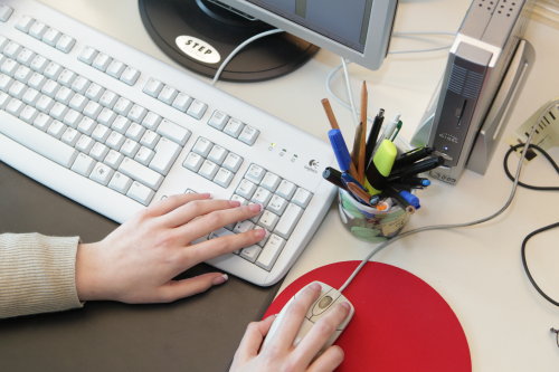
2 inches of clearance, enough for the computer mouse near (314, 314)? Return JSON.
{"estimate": false}
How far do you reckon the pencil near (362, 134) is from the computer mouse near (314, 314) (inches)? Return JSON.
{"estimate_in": 8}
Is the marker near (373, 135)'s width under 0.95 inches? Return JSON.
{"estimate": true}
